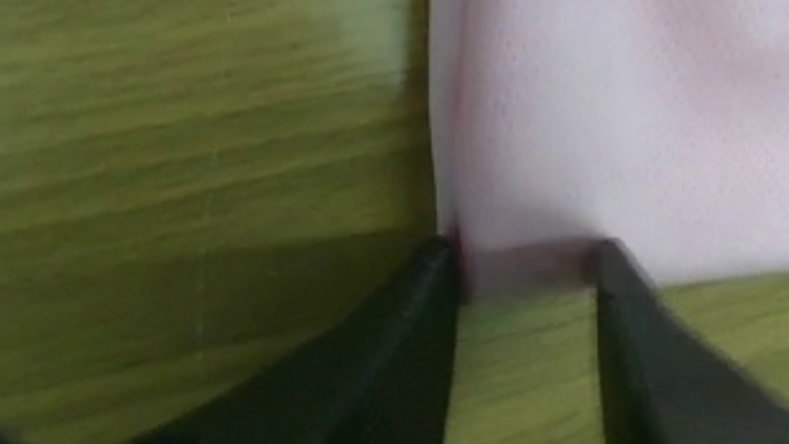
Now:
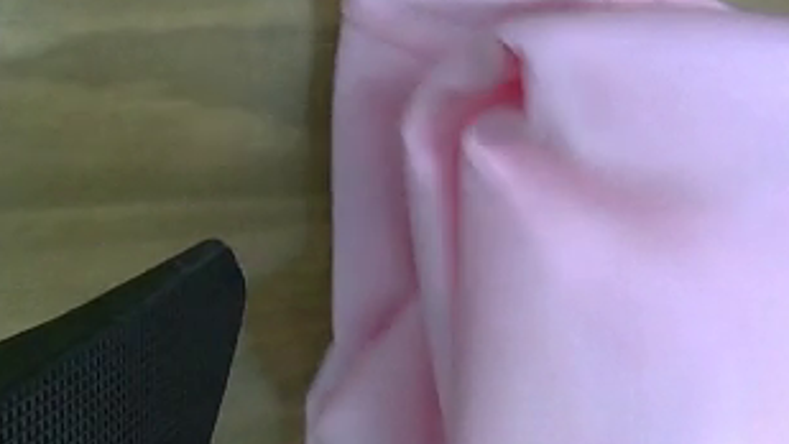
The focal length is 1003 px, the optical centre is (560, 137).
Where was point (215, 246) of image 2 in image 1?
on the gripper
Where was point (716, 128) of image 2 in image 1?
out of view
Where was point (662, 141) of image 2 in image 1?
out of view
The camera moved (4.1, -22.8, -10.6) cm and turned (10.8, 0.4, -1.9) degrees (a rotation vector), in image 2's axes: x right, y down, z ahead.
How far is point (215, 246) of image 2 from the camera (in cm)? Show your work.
In image 1: it moves with the camera, so can't triangulate
Depth: about 14.3 cm
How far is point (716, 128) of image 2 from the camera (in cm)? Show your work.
In image 1: out of view, so can't triangulate
Depth: about 20.6 cm
